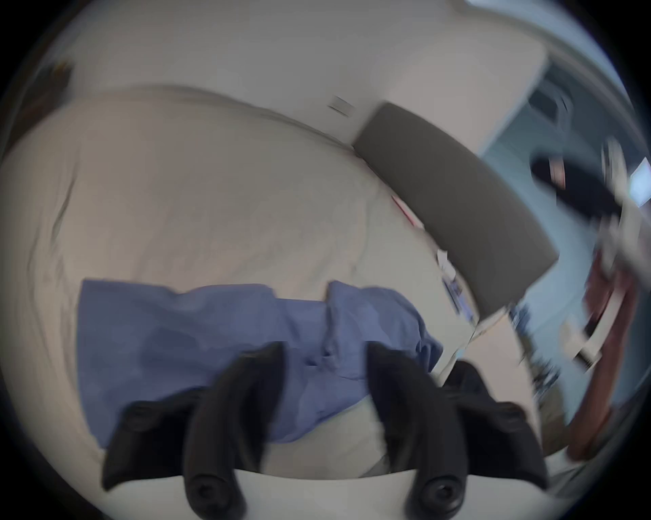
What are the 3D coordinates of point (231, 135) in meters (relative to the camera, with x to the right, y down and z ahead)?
(-0.284, -0.376, 0.452)

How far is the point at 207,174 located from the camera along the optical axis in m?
0.297

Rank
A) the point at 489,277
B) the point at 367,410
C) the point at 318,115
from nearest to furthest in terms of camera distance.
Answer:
the point at 367,410 < the point at 489,277 < the point at 318,115

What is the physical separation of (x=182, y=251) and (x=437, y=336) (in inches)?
21.28

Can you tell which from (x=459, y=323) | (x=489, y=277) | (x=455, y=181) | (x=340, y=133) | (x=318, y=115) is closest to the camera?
(x=459, y=323)

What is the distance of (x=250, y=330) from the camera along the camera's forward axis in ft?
0.599

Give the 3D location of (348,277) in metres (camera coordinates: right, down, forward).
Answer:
(0.041, 0.030, 0.345)

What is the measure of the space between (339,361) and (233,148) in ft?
1.725

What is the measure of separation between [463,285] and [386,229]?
48.9 centimetres

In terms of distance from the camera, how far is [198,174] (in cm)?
28.4

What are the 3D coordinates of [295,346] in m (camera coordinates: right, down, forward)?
(-0.035, 0.097, 0.202)

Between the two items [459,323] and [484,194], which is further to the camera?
[484,194]

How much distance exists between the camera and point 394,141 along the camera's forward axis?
105.9 centimetres

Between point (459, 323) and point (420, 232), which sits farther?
point (420, 232)

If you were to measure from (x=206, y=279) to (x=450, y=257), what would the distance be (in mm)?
984

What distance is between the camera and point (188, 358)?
12.9cm

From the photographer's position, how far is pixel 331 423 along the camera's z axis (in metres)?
0.173

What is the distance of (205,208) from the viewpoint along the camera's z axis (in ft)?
0.826

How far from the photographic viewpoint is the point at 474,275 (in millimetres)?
729

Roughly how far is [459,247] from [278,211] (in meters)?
0.862

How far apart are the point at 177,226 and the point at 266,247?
133 mm

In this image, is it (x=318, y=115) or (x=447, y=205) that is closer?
(x=447, y=205)

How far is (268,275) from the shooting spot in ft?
0.817
